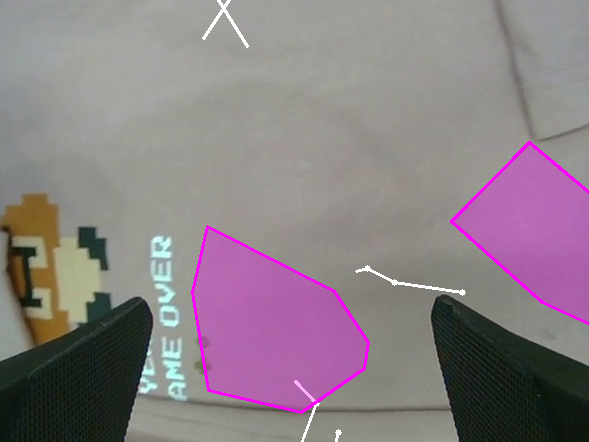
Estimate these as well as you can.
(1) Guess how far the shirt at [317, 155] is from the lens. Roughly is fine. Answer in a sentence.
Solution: I'd say 25 centimetres.
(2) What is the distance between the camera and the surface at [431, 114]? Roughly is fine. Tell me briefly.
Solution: Close to 23 centimetres.
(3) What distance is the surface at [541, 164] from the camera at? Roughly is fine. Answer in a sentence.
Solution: It's roughly 22 centimetres from the lens.
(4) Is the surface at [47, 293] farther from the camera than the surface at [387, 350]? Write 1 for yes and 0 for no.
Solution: 1
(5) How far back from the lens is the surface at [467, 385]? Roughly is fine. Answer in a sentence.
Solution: It's roughly 12 centimetres from the lens.
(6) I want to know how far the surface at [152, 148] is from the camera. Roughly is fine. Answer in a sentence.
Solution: It's about 28 centimetres away.
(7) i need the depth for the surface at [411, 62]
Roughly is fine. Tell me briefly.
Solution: Estimated at 23 centimetres.
